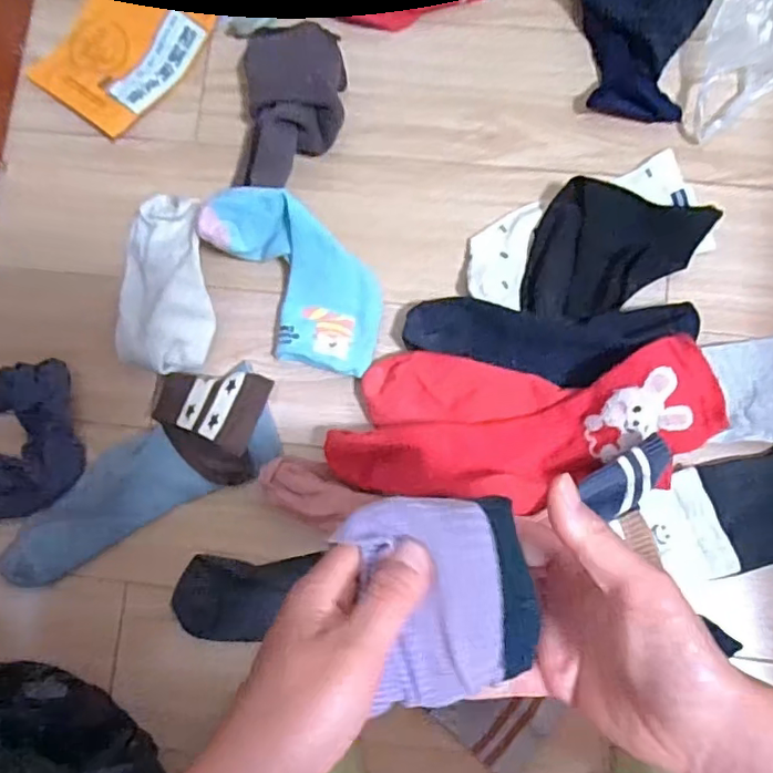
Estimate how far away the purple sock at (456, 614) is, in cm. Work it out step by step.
Endpoints: (397, 497), (445, 707)
Real size: about 9.8 cm
Apparent size = sqrt((445 - 397)^2 + (707 - 497)^2) = 215 px
Focal length: about 620 px
Depth = focal length * real size / apparent size = 620 * 9.8 / 215 = 28.3 cm
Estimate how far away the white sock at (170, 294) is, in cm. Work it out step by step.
Endpoints: (180, 197), (159, 373)
Real size: about 14.1 cm
Apparent size = sqrt((180 - 159)^2 + (373 - 197)^2) = 177 px
Depth = focal length * real size / apparent size = 620 * 14.1 / 177 = 49.4 cm
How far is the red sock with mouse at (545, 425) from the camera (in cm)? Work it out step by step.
Endpoints: (324, 441), (727, 417)
Real size: about 29.9 cm
Apparent size = sqrt((727 - 324)^2 + (441 - 417)^2) = 404 px
Depth = focal length * real size / apparent size = 620 * 29.9 / 404 = 45.9 cm
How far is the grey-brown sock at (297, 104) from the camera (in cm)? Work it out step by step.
Endpoints: (292, 25), (283, 187)
Real size: about 13.2 cm
Apparent size = sqrt((292 - 283)^2 + (187 - 25)^2) = 162 px
Depth = focal length * real size / apparent size = 620 * 13.2 / 162 = 50.5 cm
